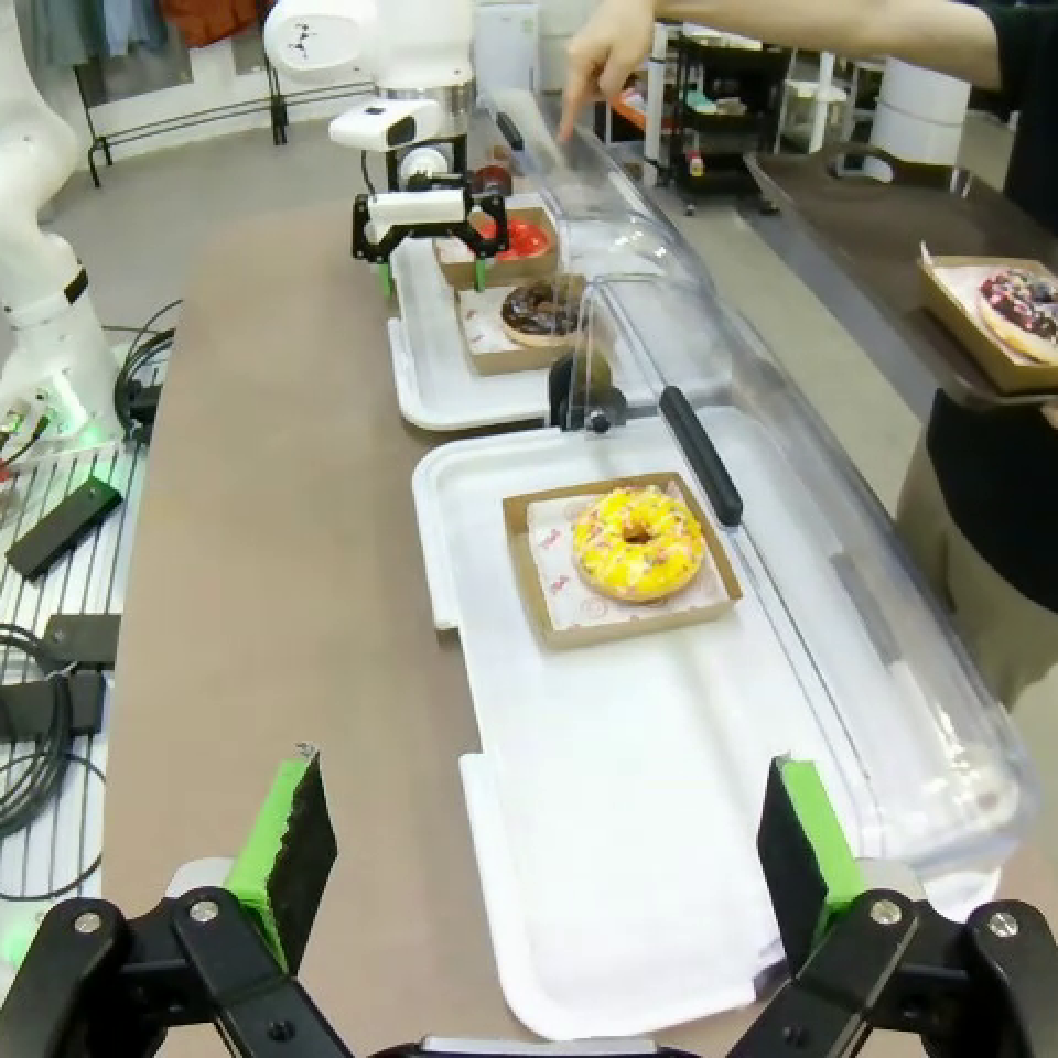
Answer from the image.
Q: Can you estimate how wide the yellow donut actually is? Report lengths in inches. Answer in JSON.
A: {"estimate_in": 3.6}
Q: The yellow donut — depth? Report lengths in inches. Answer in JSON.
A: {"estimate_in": 22.5}
